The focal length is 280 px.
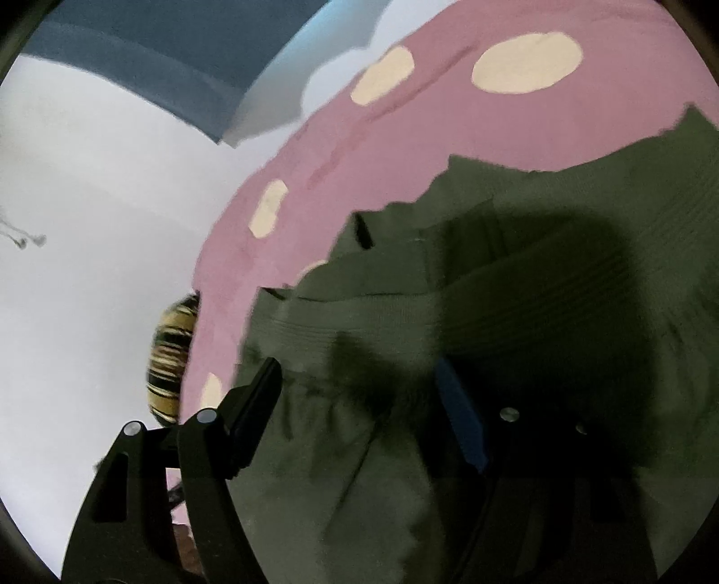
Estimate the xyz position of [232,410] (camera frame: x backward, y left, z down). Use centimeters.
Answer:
(-7.9, 4.0, 3.9)

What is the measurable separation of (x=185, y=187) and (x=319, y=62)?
66.0 cm

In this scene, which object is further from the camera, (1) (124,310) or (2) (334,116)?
(1) (124,310)

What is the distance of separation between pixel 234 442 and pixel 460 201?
156 millimetres

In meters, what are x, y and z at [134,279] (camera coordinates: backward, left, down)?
(-0.864, 0.897, -0.053)

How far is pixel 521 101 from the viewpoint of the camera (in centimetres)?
14.2

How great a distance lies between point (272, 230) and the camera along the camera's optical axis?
0.381 metres

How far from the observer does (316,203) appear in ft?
1.015

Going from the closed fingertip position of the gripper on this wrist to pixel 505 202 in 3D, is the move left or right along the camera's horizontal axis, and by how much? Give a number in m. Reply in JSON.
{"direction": "right", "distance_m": 0.072}

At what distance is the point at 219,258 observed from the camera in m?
0.601

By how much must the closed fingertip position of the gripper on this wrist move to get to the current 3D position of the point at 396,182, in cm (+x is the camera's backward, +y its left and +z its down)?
(-9.1, -3.3, -12.9)

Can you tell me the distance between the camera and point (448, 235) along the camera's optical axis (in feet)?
0.467

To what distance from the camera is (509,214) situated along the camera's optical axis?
0.114 meters

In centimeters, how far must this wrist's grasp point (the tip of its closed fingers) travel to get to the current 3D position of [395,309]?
4.1

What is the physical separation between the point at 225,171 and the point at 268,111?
0.281m

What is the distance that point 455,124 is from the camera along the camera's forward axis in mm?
186

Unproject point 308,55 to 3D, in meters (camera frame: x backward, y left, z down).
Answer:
(-0.449, 0.105, -0.531)

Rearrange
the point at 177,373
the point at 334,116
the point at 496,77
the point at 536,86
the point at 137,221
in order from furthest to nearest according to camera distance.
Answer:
the point at 137,221, the point at 177,373, the point at 334,116, the point at 496,77, the point at 536,86

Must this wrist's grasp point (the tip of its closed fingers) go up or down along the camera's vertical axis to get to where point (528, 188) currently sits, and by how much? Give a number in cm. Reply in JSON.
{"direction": "up", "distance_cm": 8.6}

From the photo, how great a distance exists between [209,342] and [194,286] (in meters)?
0.393

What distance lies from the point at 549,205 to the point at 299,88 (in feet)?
2.183

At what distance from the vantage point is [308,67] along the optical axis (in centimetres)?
47.9

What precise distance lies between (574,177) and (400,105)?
8.72 inches

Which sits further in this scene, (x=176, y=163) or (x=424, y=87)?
(x=176, y=163)

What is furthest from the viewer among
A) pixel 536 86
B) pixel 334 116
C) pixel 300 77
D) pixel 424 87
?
pixel 300 77

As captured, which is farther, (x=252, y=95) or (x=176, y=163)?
(x=176, y=163)

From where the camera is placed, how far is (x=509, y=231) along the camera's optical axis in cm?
11.3
